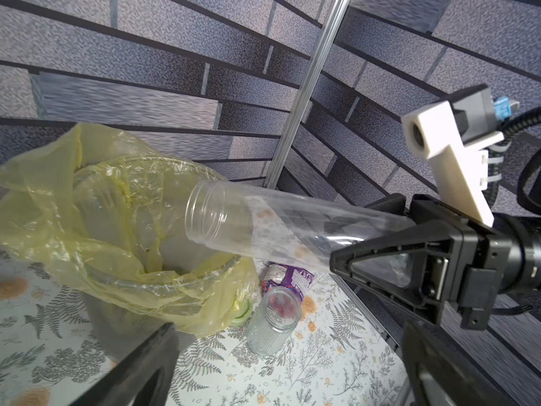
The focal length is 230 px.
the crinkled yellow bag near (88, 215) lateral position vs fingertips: 244 mm to the left
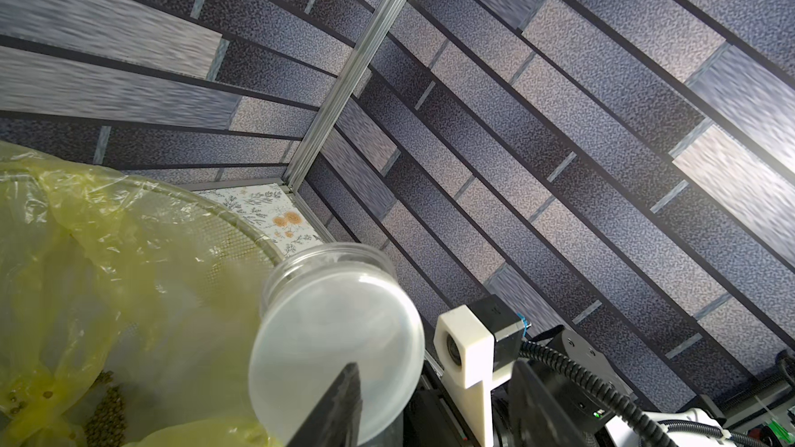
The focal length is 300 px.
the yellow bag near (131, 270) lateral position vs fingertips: 244 mm to the left
